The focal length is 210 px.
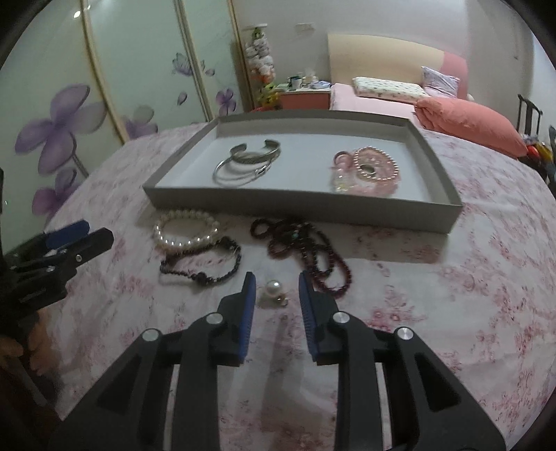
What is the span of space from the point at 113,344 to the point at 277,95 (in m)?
2.133

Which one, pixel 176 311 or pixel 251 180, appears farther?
pixel 251 180

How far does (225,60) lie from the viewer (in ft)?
4.794

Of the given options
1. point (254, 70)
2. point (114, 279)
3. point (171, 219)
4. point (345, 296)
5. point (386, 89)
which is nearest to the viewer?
point (345, 296)

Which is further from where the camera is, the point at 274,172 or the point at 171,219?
the point at 274,172

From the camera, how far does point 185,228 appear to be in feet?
0.674

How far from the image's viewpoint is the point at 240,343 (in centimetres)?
7.0

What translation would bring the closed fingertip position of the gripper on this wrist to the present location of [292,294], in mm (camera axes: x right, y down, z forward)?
(10, 11, 15)

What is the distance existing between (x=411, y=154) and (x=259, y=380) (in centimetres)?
30.6

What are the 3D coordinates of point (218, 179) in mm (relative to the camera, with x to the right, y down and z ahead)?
(-73, -59, 254)

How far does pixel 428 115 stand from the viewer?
923 mm

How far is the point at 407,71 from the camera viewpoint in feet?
4.394

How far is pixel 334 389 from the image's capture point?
0.313 ft

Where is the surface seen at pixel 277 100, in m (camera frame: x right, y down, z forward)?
(0.007, -1.229, 1.824)

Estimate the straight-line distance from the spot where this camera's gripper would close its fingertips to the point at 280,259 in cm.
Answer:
3.7

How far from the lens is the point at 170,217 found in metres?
0.215

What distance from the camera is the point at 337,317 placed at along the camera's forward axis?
7.7cm

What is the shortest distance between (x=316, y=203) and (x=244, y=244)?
0.069m

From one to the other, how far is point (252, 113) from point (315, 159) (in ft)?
0.517

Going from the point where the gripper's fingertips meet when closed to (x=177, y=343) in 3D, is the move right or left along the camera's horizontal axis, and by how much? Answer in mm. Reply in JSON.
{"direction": "left", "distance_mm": 40}

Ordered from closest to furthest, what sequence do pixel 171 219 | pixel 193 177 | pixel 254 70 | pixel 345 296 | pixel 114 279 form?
pixel 345 296
pixel 114 279
pixel 171 219
pixel 193 177
pixel 254 70

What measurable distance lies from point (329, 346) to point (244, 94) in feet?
7.798

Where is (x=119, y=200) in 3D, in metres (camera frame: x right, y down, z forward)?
(-0.255, -0.043, 0.274)

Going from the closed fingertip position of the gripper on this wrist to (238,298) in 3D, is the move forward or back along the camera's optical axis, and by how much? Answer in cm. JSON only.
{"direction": "back", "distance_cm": 3.6}

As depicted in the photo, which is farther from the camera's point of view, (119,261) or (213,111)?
(213,111)

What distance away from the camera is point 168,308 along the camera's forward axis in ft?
0.476

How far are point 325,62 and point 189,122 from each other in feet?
4.699
